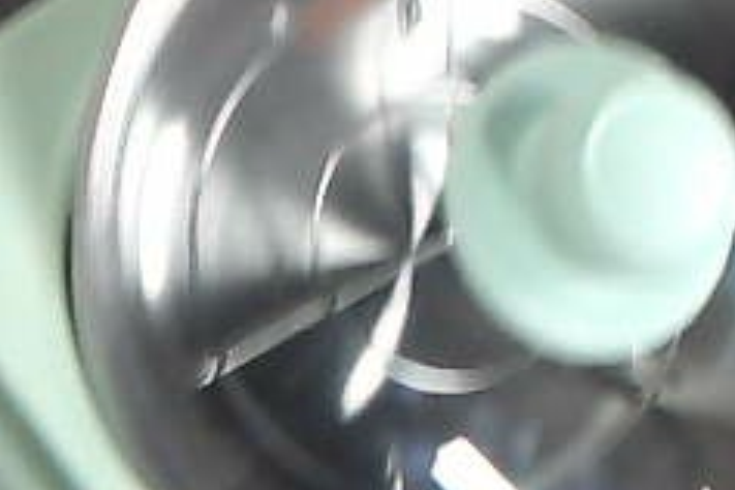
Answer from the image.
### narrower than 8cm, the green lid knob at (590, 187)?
Yes

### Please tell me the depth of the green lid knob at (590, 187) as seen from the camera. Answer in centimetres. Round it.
20cm

